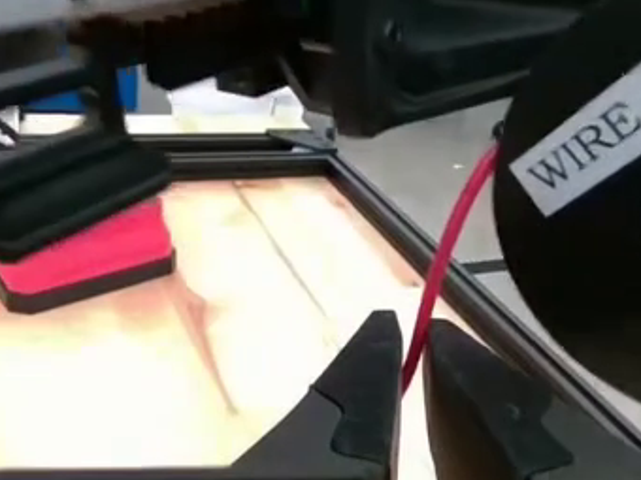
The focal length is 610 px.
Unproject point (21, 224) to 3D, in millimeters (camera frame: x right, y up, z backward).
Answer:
(-33, 2, -69)

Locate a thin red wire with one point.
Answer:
(434, 273)

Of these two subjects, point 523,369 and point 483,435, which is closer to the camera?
point 483,435

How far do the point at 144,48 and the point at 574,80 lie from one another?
0.193 ft

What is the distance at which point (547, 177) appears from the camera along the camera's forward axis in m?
0.083

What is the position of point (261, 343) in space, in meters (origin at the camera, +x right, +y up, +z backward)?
(-0.036, -0.065, -0.383)

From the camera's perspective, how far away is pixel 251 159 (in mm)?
598

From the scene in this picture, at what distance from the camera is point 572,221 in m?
0.084

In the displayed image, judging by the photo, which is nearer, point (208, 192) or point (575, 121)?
point (575, 121)

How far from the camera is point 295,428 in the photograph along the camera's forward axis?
66mm

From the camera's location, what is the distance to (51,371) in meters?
0.340

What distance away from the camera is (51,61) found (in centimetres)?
7.2

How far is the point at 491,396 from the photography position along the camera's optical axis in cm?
7.4

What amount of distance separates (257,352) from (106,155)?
0.304 metres

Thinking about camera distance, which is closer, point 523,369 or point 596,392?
point 596,392

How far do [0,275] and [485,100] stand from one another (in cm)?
36.0

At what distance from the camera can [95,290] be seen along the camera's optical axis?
402 mm
